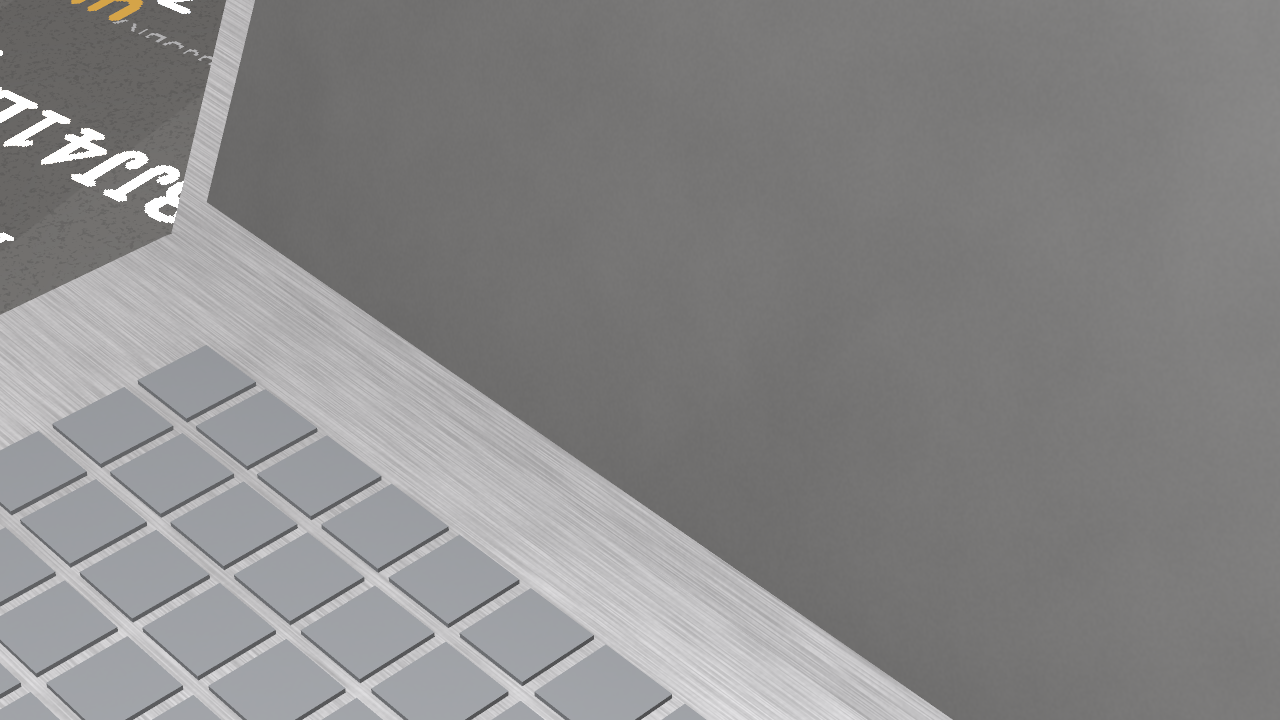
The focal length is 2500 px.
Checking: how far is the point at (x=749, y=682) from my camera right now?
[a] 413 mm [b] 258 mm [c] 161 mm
[a]
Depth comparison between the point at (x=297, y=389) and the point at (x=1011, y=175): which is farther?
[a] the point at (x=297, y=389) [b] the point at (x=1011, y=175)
[a]
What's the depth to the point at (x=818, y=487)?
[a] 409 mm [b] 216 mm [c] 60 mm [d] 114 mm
[a]
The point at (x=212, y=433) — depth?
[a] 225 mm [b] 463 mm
[b]
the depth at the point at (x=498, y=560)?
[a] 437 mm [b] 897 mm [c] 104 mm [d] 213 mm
[a]
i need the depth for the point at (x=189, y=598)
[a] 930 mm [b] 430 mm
[b]
